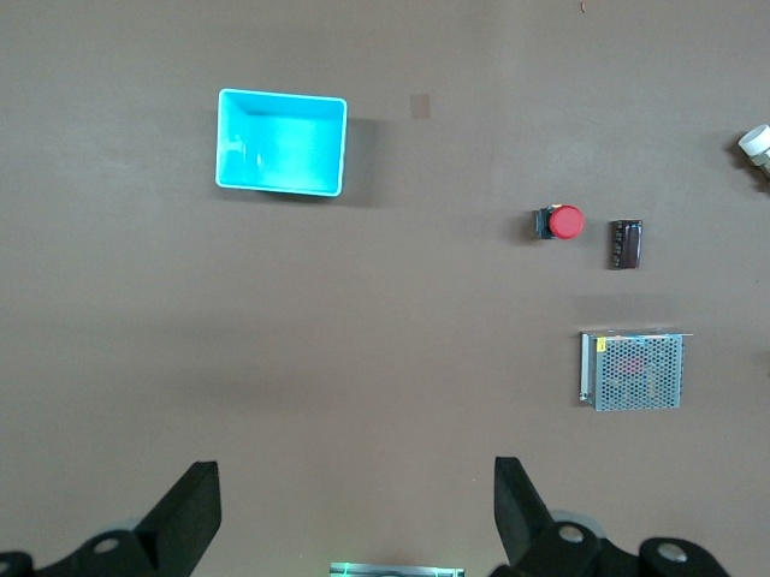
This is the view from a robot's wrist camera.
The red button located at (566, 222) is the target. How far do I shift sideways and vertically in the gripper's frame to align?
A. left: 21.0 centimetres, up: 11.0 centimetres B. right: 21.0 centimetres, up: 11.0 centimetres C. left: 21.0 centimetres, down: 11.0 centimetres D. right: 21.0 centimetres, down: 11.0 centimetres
B
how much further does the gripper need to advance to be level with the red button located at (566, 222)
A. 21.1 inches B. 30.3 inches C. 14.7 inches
C
